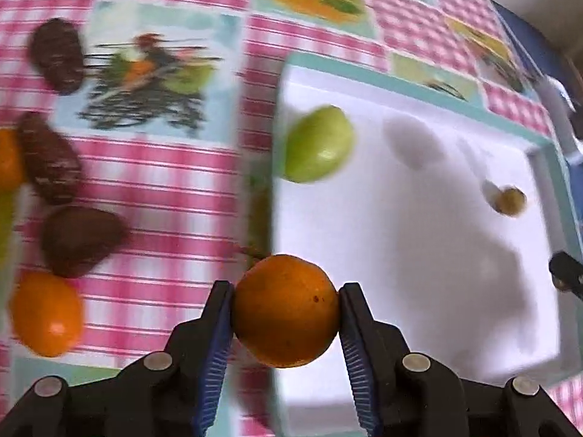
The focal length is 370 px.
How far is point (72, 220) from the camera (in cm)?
15.2
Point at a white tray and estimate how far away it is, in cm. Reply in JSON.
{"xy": [428, 281], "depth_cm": 22.5}
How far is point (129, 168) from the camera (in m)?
0.197
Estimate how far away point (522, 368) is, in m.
0.223
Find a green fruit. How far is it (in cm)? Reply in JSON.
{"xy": [318, 143], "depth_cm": 19.9}
